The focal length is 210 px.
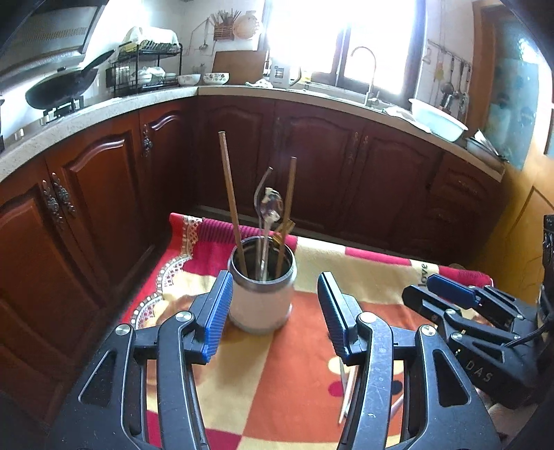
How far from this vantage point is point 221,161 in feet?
3.49

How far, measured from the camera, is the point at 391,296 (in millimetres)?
363

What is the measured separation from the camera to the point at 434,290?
0.498ft

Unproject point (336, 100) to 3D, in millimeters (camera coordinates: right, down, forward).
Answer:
(261, -526, 753)

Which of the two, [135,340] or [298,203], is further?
[298,203]

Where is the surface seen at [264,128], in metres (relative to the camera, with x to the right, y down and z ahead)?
(-0.047, -0.453, 0.917)

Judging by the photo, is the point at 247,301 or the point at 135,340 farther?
the point at 247,301

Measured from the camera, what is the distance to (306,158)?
3.156 feet

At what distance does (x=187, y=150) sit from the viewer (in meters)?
1.00

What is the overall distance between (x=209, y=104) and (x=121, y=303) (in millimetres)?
1002

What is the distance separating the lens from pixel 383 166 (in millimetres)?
879

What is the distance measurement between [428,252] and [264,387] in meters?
1.27

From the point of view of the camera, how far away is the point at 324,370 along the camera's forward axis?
0.862 feet

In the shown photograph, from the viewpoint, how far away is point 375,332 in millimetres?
70

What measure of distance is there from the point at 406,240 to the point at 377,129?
0.66 metres

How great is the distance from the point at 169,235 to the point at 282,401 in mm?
1013

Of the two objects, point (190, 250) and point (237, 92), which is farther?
point (237, 92)

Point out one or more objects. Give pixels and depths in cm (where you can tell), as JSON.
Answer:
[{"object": "utensil holder", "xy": [261, 289], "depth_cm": 24.0}, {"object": "spoon", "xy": [272, 208], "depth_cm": 27.7}, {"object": "counter", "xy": [237, 90], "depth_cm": 81.7}, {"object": "wok", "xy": [66, 87]}, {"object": "dish rack", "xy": [145, 74], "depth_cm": 77.8}]
